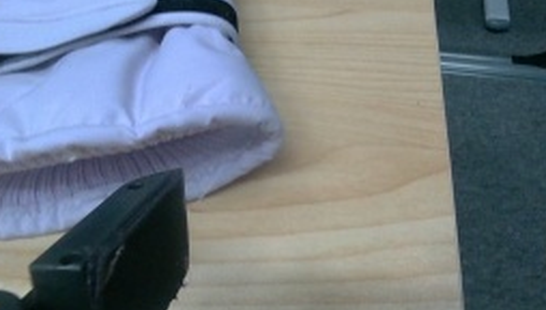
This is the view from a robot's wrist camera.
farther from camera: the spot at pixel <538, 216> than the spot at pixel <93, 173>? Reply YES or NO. YES
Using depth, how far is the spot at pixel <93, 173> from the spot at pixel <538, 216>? 96.4 cm
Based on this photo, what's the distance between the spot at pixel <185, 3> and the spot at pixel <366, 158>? 8.6 cm
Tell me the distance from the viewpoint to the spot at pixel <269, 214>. 14.9 cm
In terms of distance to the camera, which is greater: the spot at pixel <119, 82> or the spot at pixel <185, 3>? The spot at pixel <185, 3>
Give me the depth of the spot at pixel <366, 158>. 16.3 cm
